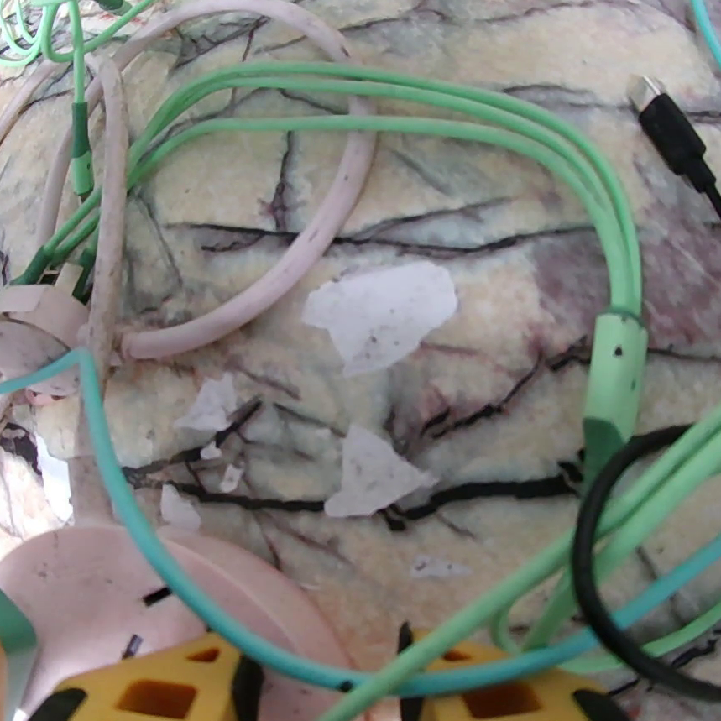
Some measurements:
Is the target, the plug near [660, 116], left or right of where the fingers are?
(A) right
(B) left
A
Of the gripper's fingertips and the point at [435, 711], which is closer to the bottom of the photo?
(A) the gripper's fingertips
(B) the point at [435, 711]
B
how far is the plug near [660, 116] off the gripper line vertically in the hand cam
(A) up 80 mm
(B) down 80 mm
A
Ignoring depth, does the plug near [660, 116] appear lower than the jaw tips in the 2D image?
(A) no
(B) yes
A
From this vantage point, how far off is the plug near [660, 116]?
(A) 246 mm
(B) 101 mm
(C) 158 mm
B
